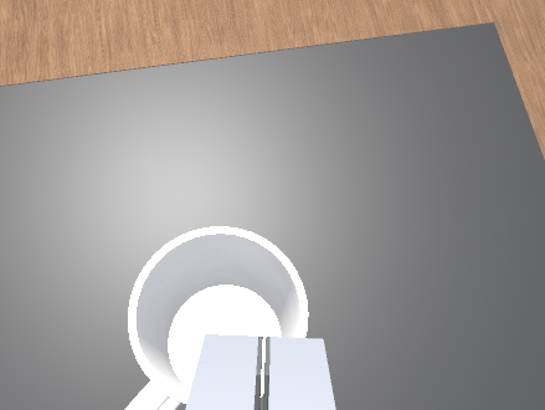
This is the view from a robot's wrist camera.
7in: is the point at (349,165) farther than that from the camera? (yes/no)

Yes

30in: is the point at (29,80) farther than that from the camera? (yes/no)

Yes

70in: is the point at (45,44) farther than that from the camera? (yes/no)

No

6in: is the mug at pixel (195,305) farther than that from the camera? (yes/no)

Yes

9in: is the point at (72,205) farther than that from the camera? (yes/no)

Yes

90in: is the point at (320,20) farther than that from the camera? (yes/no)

No

